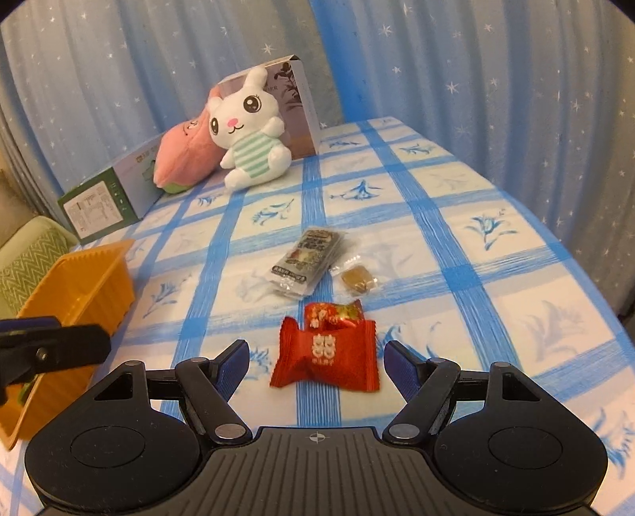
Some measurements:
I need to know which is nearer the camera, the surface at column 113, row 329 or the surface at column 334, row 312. the surface at column 334, row 312
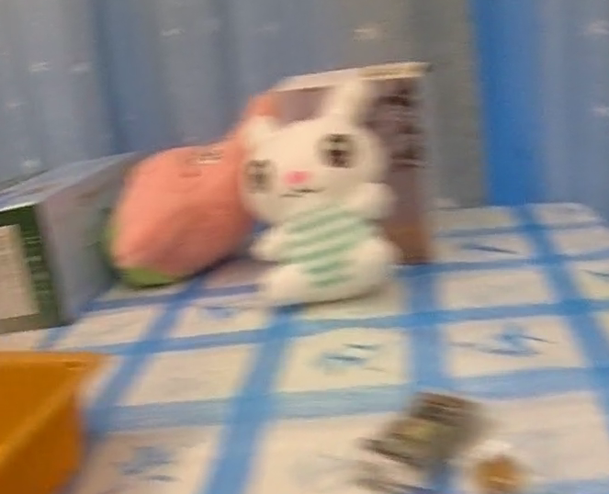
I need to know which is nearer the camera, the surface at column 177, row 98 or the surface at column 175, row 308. the surface at column 175, row 308
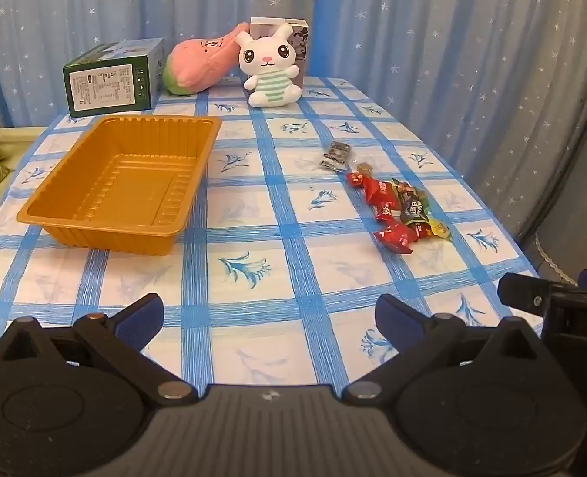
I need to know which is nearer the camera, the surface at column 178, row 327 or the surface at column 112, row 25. the surface at column 178, row 327
